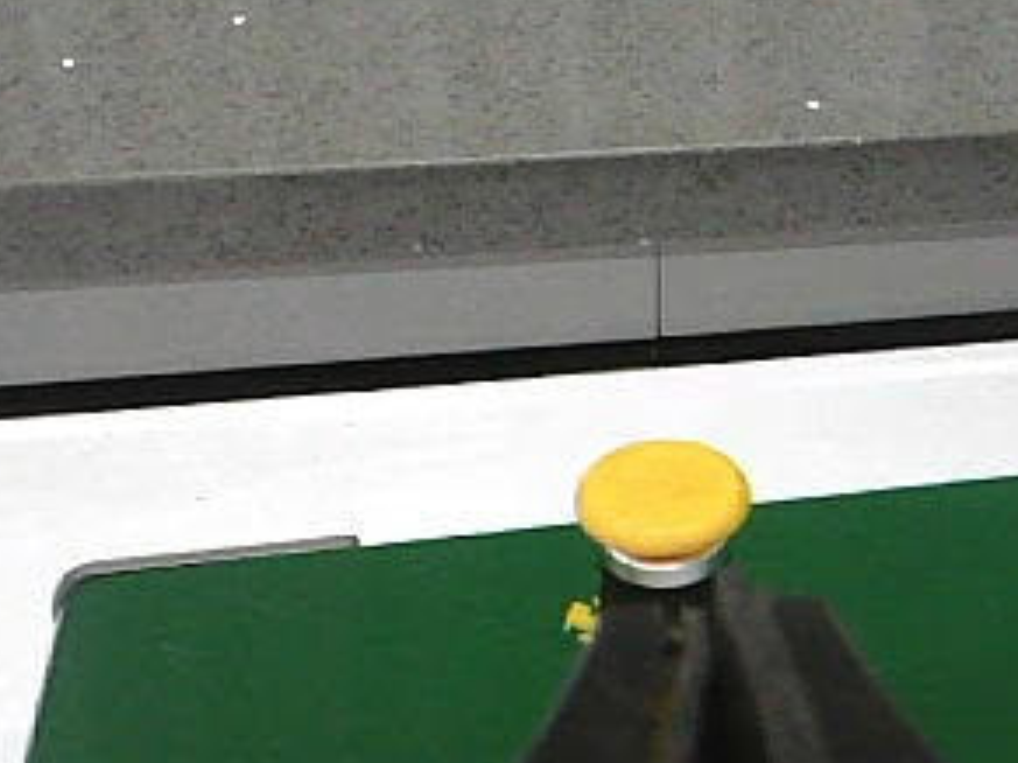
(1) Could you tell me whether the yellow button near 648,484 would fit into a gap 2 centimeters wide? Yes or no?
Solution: No.
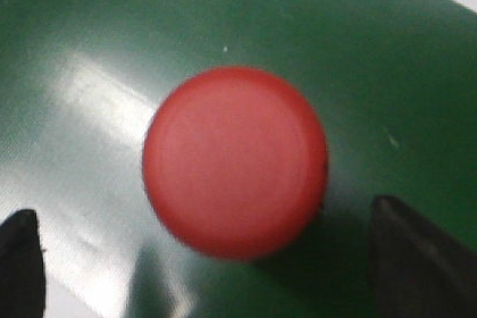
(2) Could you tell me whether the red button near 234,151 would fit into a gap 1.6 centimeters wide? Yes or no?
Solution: No.
